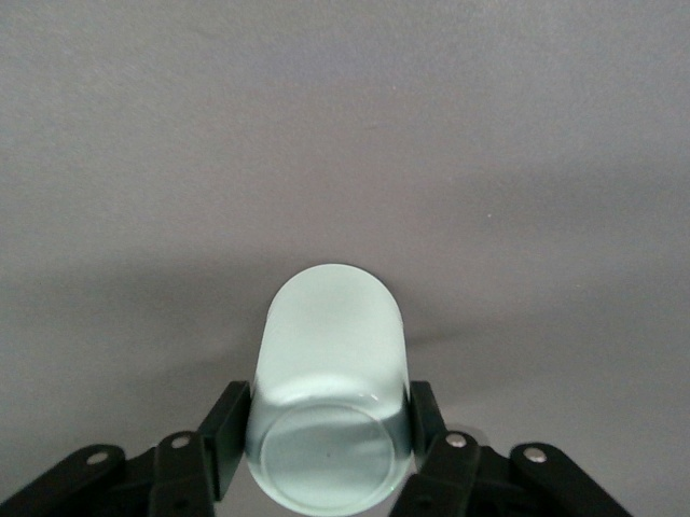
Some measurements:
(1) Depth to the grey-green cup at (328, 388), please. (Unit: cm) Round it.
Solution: 12
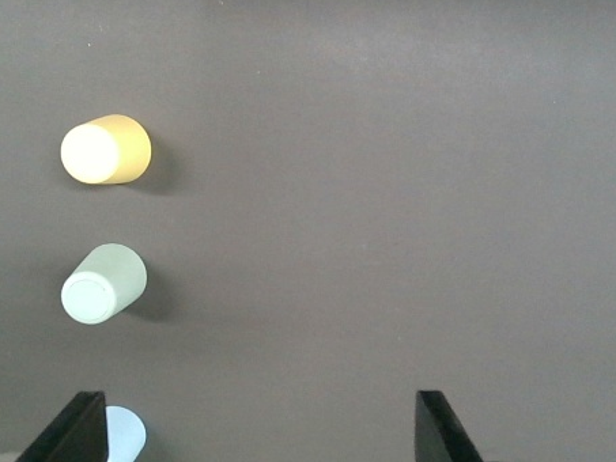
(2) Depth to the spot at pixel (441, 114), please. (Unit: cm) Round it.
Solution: 58
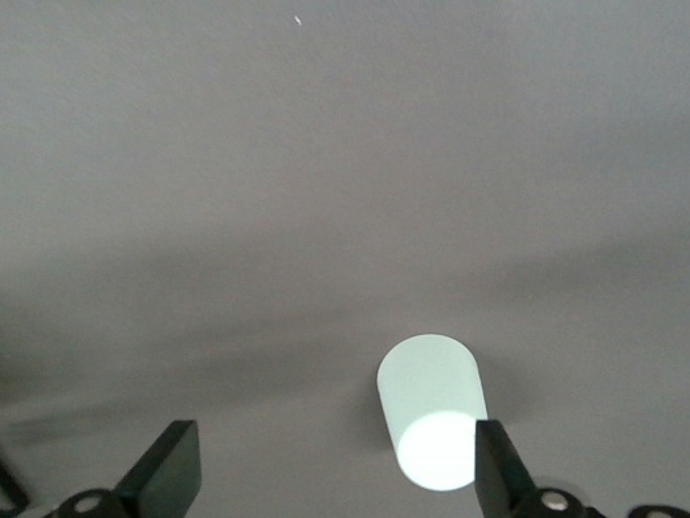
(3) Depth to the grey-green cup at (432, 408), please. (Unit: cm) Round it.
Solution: 29
